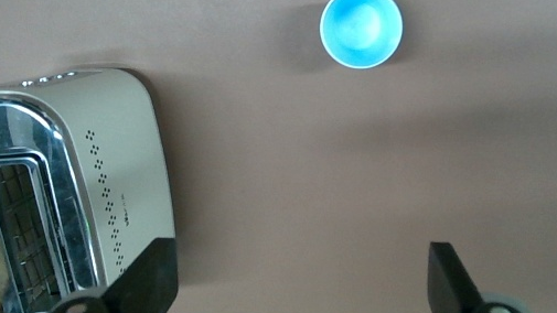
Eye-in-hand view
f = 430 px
Q1. Turning the camera which way, right or left, would fail to move the toaster at (73, 198) toward the centre of the frame?
A1. Right.

Q2. To tap the blue cup at (362, 19) on the edge farthest from the gripper, which edge should the gripper aim for, left or right as seen by the camera?
A2. Right.

Q3. Which side of the gripper, from the camera's view, would an incorrect description put the blue cup at (362, 19) on, right or left?
A3. Left.

Q4. In a 180-degree rotated copy of this photo, is the gripper to the right of the toaster at (73, 198)?
A4. No.

